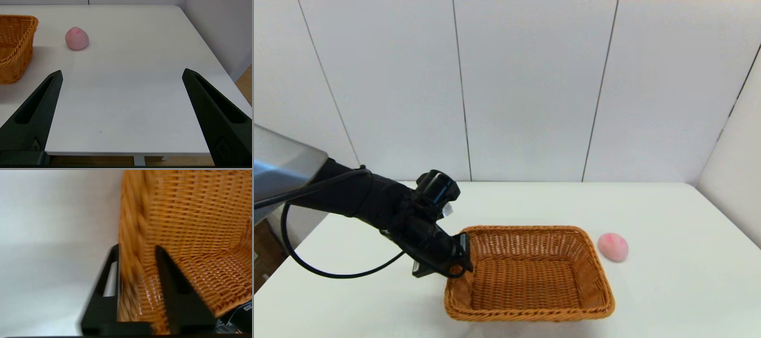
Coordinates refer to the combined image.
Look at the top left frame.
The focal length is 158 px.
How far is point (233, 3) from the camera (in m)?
0.387
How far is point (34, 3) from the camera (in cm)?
65.9
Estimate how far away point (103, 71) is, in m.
0.374
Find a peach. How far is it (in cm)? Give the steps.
Location: (77, 38)
Endpoints: (72, 27), (80, 49)
Span in pixels = √((80 - 72)² + (49 - 27)²) = 23 px
Actual span ≈ 6.2 cm
Depth = focal length × actual span / span in pixels = 158 × 6.2 / 23 = 42.6 cm
